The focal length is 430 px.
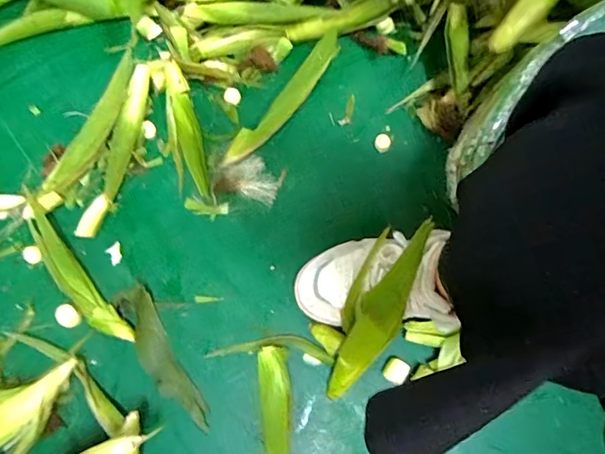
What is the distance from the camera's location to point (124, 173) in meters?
0.600

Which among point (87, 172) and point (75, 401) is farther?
point (87, 172)

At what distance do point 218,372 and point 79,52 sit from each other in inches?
20.49

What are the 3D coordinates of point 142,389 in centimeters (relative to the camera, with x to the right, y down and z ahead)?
(-19.2, 19.5, 52.0)

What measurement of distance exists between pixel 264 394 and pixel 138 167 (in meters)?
0.347

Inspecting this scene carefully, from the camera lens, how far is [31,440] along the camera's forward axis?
47.7 centimetres

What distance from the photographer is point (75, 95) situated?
64.1cm

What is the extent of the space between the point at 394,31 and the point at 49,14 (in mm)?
522

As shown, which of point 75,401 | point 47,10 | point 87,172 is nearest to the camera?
point 75,401

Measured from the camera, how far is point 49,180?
57.3 centimetres

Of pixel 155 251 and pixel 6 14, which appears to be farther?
pixel 6 14

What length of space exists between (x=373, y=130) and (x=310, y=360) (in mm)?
329

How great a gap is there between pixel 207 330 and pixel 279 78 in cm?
37.1

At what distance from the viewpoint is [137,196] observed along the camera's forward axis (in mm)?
597

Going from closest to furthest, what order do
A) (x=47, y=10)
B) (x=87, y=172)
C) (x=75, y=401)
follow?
(x=75, y=401), (x=87, y=172), (x=47, y=10)

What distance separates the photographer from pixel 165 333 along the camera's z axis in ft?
1.762

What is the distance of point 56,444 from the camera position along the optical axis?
1.687 ft

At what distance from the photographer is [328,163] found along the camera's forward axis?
618mm

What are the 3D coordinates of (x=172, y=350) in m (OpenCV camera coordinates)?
(-0.160, 0.152, 0.534)

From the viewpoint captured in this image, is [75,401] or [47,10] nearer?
[75,401]

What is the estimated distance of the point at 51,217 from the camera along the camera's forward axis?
582mm

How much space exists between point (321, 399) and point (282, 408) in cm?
5.8

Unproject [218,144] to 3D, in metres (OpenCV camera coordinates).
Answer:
(-0.119, -0.117, 0.614)
